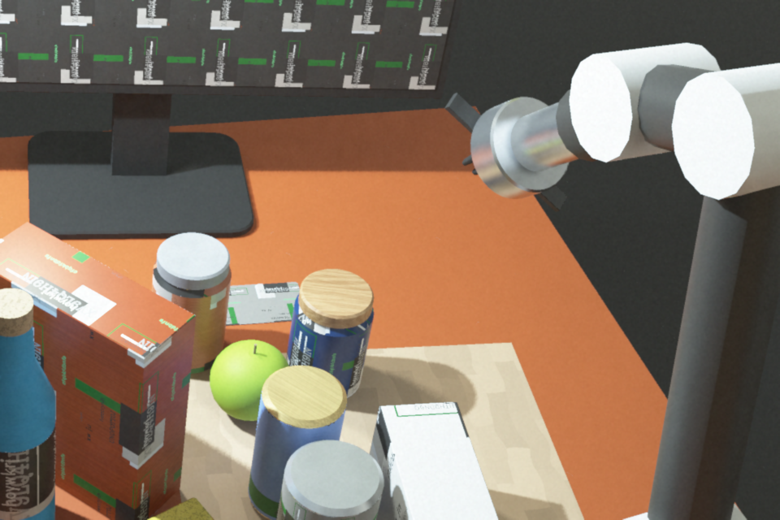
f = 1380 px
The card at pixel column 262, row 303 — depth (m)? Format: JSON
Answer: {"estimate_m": 1.31}
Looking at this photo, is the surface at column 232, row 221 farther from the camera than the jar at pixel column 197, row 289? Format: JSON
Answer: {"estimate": true}
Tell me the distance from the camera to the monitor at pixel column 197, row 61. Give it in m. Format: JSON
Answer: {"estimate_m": 1.33}
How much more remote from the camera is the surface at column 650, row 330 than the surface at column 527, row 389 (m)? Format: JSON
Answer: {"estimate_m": 1.21}
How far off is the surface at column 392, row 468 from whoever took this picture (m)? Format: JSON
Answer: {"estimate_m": 1.07}
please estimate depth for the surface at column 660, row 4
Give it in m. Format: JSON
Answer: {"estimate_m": 3.47}
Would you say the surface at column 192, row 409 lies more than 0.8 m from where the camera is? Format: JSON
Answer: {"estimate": true}
